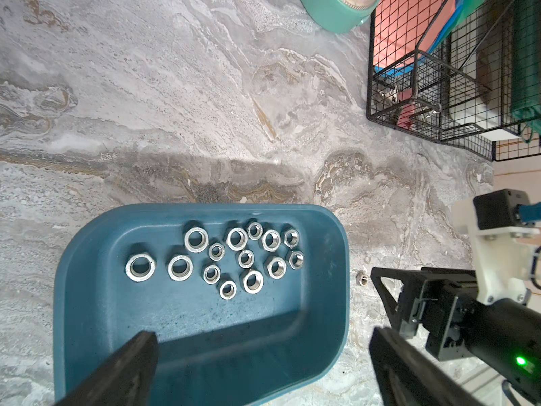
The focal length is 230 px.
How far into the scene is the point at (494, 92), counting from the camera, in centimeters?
38.9 cm.
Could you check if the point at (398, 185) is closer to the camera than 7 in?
No.
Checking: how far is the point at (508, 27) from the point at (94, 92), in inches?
22.9 in.
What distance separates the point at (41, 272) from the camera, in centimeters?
17.9 cm.
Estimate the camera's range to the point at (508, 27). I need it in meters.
0.374 m.
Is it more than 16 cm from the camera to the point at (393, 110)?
Yes.
